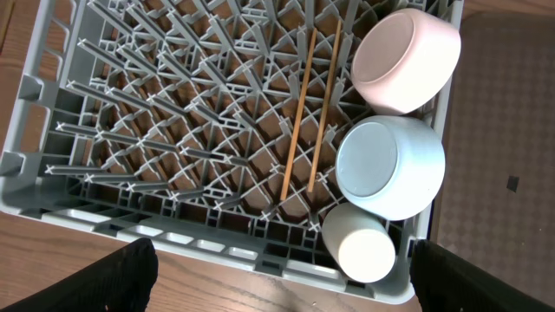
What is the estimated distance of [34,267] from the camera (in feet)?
1.395

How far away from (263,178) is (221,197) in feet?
0.209

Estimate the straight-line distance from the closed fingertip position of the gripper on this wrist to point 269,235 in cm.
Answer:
30.2

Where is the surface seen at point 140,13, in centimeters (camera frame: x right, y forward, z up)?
(-18.9, 37.9, 19.5)

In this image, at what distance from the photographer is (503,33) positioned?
0.379 m

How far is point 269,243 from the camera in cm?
37.5

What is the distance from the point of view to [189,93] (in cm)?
41.5

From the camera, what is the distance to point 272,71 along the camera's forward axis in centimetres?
39.9

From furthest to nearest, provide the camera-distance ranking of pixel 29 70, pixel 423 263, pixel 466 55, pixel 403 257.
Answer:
1. pixel 466 55
2. pixel 29 70
3. pixel 403 257
4. pixel 423 263

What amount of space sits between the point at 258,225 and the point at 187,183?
118 mm

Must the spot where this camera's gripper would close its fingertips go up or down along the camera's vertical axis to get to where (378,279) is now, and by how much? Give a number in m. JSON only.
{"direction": "down", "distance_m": 0.086}

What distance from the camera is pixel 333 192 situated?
1.254 ft

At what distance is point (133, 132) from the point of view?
0.414 metres

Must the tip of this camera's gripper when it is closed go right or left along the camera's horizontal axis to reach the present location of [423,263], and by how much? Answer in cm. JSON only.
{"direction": "right", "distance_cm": 4.6}

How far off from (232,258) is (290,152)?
0.503 ft

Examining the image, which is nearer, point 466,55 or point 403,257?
point 403,257

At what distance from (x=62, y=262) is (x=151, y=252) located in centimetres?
45.1

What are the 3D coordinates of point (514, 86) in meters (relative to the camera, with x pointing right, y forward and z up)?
(0.313, 0.372, 0.094)

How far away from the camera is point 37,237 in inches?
16.86

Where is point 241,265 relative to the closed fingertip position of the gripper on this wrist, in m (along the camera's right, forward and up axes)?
(-0.038, 0.193, -0.078)

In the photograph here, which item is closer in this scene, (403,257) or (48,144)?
(403,257)

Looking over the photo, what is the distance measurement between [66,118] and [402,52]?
1.475 ft

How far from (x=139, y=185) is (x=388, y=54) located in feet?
1.053

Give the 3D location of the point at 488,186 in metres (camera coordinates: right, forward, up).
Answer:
(0.273, 0.365, -0.039)

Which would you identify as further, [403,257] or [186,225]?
[186,225]

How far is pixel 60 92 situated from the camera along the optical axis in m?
0.387

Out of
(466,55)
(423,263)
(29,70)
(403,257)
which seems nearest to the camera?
(423,263)
